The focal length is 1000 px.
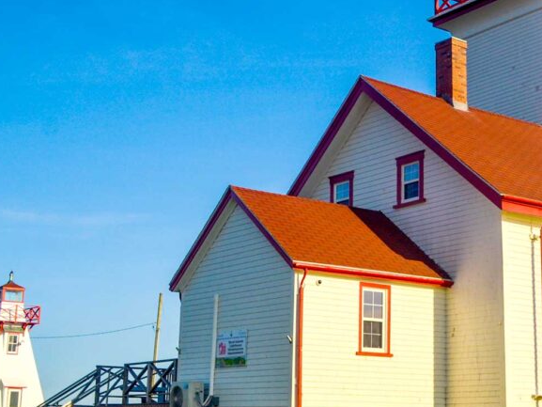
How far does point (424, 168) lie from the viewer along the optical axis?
25.0 metres

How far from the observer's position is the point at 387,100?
1031 inches

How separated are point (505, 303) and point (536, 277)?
1310 mm

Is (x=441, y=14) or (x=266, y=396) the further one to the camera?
(x=441, y=14)

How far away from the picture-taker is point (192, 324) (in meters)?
24.7

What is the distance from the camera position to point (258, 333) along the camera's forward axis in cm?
2238

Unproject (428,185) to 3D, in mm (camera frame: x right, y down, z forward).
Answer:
(3956, -446, 24828)

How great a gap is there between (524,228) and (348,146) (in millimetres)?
6580

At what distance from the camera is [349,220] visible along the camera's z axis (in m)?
24.7

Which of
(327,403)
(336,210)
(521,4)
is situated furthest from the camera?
(521,4)

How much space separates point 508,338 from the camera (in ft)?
72.9

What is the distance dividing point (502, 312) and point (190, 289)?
7.74 meters

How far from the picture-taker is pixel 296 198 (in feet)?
81.6

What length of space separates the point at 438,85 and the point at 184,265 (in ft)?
32.2

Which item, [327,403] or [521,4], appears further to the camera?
[521,4]

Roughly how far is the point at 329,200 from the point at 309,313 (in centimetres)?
741

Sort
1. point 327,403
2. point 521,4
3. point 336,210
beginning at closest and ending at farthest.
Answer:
point 327,403, point 336,210, point 521,4

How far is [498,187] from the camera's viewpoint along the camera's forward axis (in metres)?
22.5

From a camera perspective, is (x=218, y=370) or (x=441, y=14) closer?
(x=218, y=370)

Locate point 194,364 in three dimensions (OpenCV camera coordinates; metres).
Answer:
(-1.82, 3.86, 24.26)

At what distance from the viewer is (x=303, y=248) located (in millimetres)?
21914

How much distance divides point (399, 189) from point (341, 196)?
2.63m

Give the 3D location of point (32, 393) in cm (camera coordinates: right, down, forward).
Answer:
(-1392, 1109, 5961)
